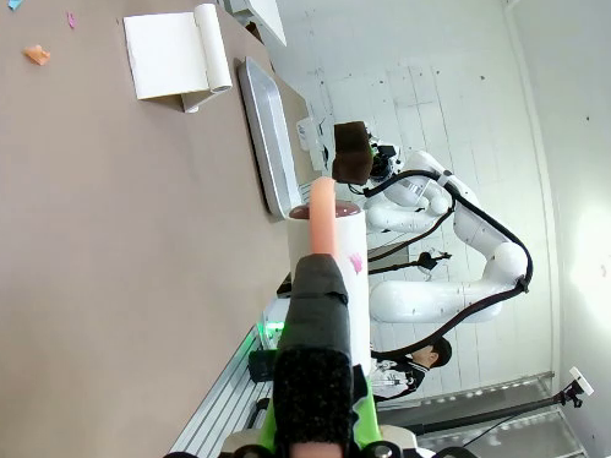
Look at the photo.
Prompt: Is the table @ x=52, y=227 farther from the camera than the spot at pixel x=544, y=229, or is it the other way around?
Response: The spot at pixel x=544, y=229

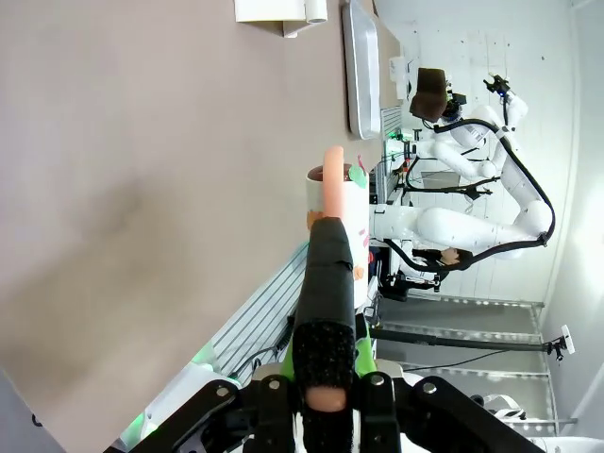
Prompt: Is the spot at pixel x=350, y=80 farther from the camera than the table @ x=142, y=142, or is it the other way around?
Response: The spot at pixel x=350, y=80

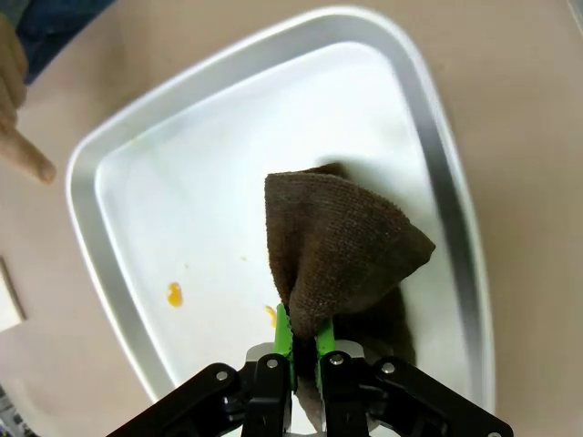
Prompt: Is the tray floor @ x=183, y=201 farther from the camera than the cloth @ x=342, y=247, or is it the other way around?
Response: The tray floor

